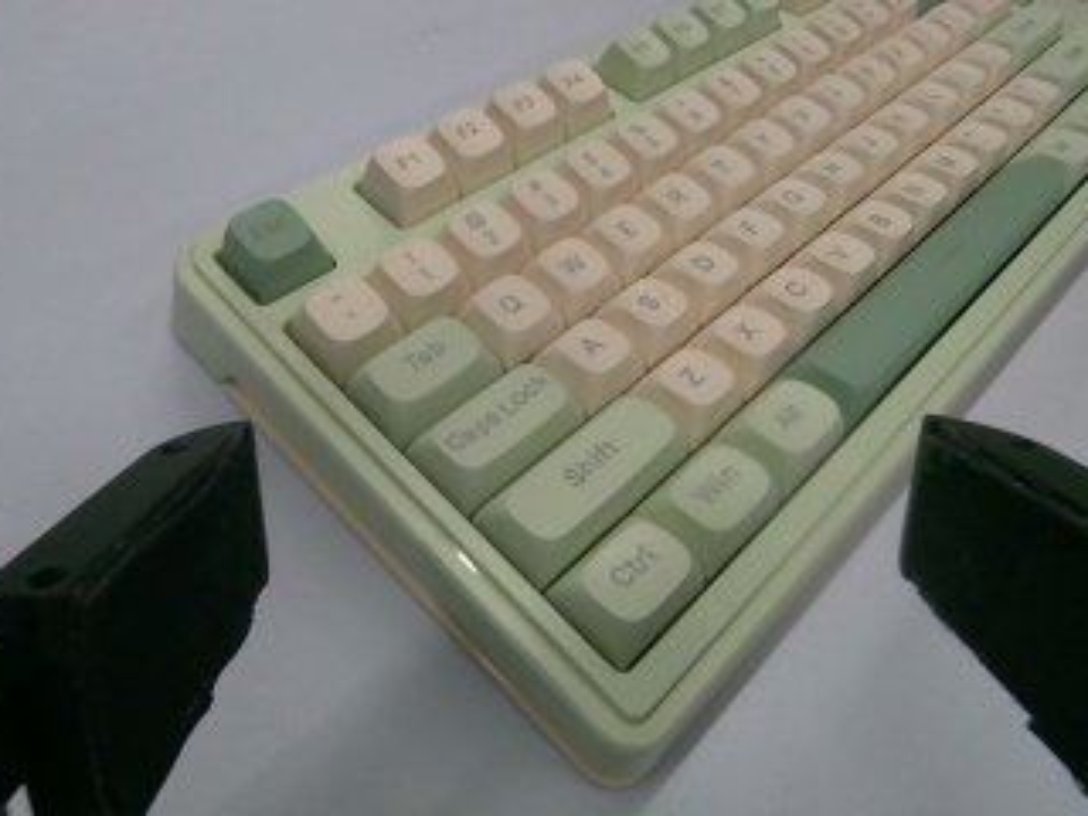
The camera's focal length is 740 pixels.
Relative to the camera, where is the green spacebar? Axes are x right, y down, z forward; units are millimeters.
83, -17, 161

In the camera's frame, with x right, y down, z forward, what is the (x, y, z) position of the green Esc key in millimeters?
-49, -31, 153

